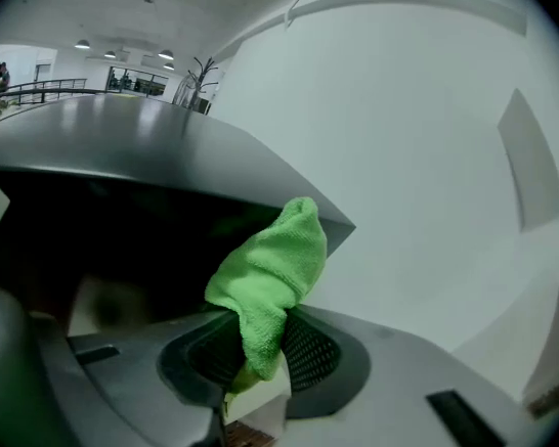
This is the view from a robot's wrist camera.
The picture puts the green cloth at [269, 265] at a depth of 0.088 metres.
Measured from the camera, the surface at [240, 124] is 0.924 metres away.
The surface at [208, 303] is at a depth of 0.086 metres.
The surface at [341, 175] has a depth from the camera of 0.452 metres.
